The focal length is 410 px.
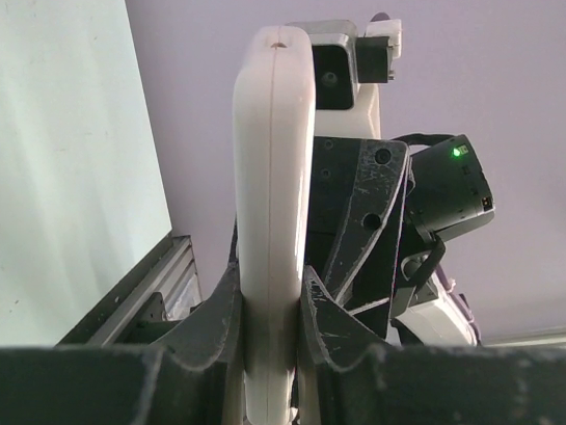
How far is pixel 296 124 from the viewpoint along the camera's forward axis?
0.288 feet

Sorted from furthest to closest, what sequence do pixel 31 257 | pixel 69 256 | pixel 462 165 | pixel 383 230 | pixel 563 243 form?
pixel 563 243, pixel 69 256, pixel 31 257, pixel 462 165, pixel 383 230

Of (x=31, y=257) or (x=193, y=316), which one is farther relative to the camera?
(x=31, y=257)

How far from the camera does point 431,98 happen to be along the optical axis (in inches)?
26.34

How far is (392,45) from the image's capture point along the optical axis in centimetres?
21.6

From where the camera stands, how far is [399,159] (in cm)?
20.0

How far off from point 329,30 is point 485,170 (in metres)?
0.587

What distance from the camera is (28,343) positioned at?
323 mm

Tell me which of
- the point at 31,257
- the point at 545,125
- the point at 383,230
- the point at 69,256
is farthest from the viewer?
the point at 545,125

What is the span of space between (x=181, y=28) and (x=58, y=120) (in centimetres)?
35.8

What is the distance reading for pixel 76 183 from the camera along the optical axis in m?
0.417

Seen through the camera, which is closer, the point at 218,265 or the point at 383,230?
the point at 383,230

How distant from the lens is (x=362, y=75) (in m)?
0.221

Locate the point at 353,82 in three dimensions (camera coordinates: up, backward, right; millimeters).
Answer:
(70, -217, 38)

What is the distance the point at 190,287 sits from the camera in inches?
28.64

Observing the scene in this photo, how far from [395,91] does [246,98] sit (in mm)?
638

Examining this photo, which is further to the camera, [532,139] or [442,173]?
[532,139]

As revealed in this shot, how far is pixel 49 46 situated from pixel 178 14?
0.327 meters

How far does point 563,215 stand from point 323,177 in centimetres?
68.6

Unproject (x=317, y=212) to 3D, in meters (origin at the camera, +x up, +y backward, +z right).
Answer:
(0.000, -0.219, 0.018)

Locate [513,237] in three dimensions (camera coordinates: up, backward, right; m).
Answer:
(-0.045, -0.730, 0.415)

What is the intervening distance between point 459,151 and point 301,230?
215 mm

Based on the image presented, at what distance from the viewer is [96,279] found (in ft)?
1.432
